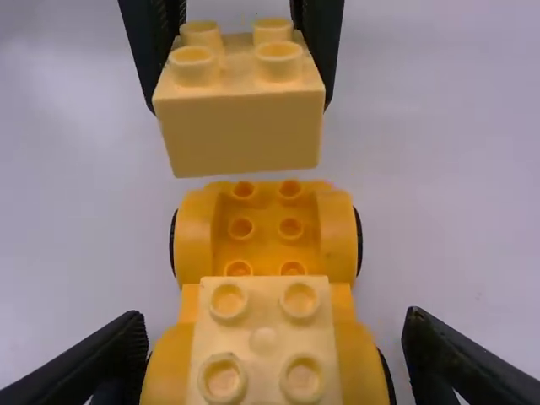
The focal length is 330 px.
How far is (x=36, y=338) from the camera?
11.3cm

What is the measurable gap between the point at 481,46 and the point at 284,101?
0.239 metres

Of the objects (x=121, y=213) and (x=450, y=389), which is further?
(x=121, y=213)

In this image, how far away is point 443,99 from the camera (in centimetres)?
19.1

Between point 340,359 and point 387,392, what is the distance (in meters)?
0.011

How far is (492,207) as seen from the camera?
0.144m

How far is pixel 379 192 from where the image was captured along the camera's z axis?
0.150 meters

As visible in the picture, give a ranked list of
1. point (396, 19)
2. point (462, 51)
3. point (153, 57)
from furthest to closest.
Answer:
point (396, 19)
point (462, 51)
point (153, 57)

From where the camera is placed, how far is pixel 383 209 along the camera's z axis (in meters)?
0.144

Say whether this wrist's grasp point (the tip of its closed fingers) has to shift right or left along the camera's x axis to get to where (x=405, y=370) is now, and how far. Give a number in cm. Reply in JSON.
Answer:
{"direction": "right", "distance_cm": 4.2}

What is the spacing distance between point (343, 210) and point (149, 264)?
0.078 m

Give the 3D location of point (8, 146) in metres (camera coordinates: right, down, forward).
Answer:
(-0.139, -0.032, 0.174)

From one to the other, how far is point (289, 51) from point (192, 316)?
68 millimetres

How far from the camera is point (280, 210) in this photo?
4.44 inches

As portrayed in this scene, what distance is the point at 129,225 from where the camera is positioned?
14.1 centimetres

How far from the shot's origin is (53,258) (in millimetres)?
132

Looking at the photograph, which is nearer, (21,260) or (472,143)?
(21,260)

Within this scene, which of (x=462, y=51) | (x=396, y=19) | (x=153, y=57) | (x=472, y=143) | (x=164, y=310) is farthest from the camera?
(x=396, y=19)

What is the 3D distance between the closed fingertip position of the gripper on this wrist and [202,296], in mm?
27

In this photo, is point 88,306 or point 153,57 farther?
point 88,306

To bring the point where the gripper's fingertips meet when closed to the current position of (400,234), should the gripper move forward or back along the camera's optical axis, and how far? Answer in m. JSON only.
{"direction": "forward", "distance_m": 0.041}

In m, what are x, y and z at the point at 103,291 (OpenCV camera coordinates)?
(-0.063, 0.032, 0.123)

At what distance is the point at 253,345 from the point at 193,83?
0.055 m

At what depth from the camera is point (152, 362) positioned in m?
0.073

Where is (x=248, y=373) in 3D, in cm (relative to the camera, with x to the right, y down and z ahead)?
(-0.5, 3.4, 6.8)

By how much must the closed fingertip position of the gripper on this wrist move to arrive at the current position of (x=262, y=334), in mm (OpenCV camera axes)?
(-3, -6, -22)

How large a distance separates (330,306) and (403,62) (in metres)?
0.197
